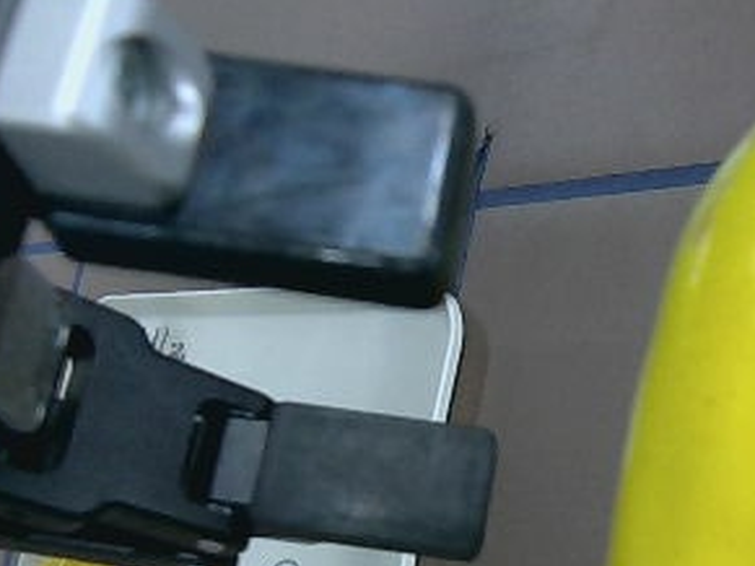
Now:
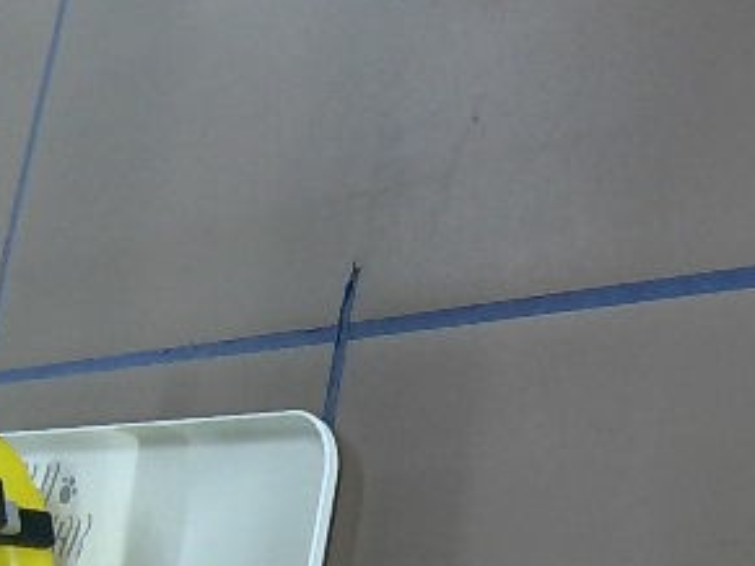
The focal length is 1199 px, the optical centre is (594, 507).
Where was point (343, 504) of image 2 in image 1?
[466, 377]
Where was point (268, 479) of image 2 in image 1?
[387, 349]
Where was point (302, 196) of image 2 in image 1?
[434, 57]
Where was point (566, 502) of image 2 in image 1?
hidden
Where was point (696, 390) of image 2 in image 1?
out of view
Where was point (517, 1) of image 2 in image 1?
out of view
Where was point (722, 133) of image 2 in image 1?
out of view
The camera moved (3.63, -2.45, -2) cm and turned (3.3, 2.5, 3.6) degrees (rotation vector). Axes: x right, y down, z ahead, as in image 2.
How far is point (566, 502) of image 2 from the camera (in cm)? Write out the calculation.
In image 1: hidden, so can't triangulate
Depth by eye ~ 53.7 cm
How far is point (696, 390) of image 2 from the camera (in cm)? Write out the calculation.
In image 1: out of view, so can't triangulate
Depth by eye ~ 50.8 cm
